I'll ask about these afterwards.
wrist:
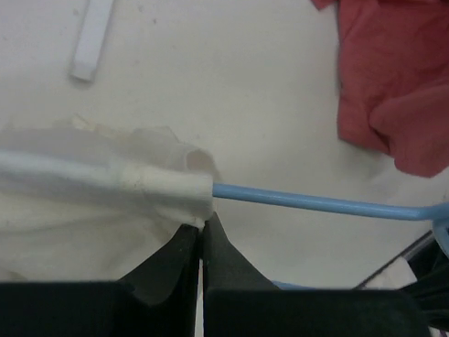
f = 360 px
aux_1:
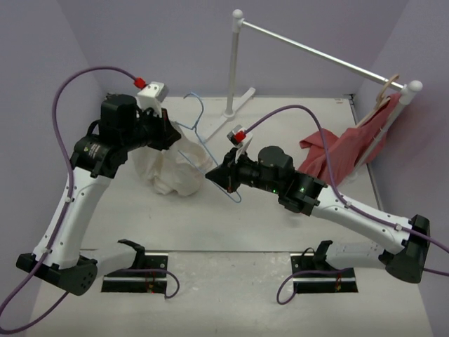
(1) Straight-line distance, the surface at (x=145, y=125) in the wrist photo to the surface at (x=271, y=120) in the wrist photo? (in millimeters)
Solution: Approx. 191 millimetres.
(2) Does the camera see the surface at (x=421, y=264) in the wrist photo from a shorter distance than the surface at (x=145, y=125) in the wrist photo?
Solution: No.
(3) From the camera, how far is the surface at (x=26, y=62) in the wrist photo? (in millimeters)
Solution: Approx. 461 millimetres.
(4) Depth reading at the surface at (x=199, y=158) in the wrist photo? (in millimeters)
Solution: Approx. 495 millimetres.
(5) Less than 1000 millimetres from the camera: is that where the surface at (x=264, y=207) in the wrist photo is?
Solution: Yes.
